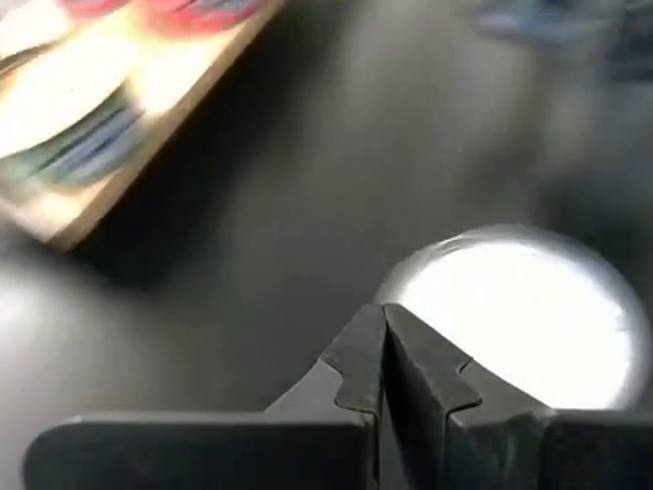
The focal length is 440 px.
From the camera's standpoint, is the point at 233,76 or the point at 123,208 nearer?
the point at 123,208

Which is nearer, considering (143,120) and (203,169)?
(143,120)

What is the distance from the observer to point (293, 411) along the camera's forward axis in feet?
0.189

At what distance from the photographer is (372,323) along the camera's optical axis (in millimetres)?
91

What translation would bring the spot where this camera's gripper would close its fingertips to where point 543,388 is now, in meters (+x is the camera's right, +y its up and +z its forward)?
(0.072, -0.037, 0.062)

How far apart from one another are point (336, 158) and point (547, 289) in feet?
0.436

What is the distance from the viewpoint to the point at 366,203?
236 millimetres

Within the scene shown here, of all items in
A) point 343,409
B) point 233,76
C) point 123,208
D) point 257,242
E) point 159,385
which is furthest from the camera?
point 233,76

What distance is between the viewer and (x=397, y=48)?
300 millimetres

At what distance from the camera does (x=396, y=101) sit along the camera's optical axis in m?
0.273

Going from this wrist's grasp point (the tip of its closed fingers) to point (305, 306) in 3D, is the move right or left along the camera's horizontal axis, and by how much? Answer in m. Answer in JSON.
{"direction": "left", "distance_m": 0.025}

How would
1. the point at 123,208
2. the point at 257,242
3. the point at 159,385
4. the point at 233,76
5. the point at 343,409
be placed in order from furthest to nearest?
the point at 233,76 → the point at 123,208 → the point at 257,242 → the point at 159,385 → the point at 343,409

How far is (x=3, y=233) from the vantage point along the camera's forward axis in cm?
27.8

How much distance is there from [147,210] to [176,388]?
0.112 meters

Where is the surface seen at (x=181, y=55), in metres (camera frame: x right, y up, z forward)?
(-0.086, 0.113, 0.265)

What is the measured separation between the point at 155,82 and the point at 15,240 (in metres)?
0.129

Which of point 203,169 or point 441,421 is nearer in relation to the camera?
point 441,421

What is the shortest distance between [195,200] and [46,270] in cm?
9.1

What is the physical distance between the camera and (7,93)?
10.43 inches

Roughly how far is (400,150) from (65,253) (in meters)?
0.201

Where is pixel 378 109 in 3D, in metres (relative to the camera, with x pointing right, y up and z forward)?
(0.033, 0.084, 0.272)

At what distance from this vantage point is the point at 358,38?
0.313 m

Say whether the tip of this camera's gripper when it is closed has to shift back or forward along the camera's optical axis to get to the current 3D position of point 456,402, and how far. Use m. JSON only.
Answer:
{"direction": "back", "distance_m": 0.048}

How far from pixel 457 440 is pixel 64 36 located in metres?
0.350

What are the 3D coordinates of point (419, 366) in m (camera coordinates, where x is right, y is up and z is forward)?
(0.015, -0.020, 0.072)

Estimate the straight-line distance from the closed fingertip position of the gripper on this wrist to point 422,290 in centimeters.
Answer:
9.9

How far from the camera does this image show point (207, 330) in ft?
0.705
